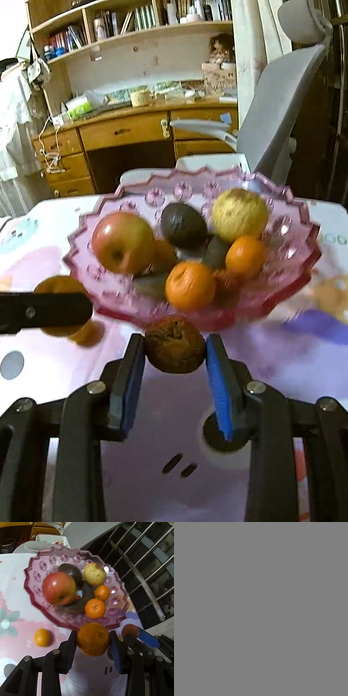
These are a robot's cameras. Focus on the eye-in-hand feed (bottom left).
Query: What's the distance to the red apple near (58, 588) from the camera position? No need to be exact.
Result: 16 centimeters
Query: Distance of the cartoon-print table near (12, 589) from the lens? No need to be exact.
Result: 19 centimeters
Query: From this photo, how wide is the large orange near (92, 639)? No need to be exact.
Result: 4 centimeters
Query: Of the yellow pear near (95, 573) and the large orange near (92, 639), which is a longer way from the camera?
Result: the yellow pear
